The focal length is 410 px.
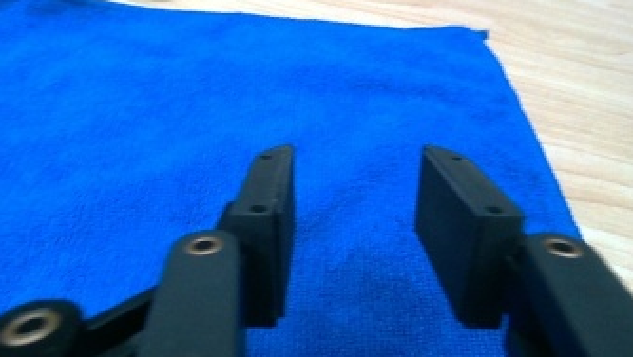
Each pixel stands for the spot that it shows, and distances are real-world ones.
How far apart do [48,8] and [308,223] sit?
0.658 ft

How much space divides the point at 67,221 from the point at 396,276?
12.3 centimetres

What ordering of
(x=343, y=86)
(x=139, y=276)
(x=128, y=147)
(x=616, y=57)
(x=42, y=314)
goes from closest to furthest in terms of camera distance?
(x=42, y=314)
(x=139, y=276)
(x=128, y=147)
(x=343, y=86)
(x=616, y=57)

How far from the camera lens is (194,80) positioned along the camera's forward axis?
207 mm

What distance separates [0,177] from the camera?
16.6cm

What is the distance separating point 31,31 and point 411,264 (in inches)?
9.10

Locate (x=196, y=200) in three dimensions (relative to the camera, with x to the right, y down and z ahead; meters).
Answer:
(-0.047, 0.009, 0.165)

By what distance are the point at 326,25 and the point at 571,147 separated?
0.477 feet

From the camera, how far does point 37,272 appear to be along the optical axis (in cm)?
14.4

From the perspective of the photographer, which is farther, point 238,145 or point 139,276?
point 238,145

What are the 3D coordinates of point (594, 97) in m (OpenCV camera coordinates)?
(0.149, -0.043, 0.217)

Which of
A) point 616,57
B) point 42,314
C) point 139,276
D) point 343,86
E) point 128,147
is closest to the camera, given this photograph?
point 42,314

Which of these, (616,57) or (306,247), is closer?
(306,247)

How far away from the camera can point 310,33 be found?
0.767 feet

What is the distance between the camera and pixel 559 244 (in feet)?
0.226

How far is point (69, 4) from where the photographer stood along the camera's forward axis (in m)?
0.235

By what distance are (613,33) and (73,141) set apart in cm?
31.5

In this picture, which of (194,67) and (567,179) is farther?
(194,67)

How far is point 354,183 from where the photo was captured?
17.3 centimetres

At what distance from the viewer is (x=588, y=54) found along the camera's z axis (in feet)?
0.793

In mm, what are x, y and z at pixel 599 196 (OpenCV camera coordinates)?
(123, 8, 176)

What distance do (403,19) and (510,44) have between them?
66 mm

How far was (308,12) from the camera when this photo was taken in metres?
0.256
